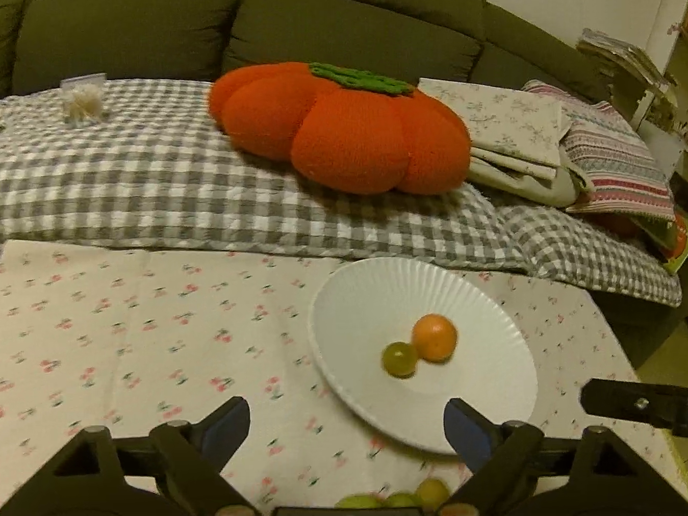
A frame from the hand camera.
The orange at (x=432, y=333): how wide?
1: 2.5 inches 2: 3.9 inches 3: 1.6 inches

3

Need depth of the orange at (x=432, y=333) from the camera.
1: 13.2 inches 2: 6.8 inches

1

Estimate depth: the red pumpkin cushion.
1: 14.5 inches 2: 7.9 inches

1

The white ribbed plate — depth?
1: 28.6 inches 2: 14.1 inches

2

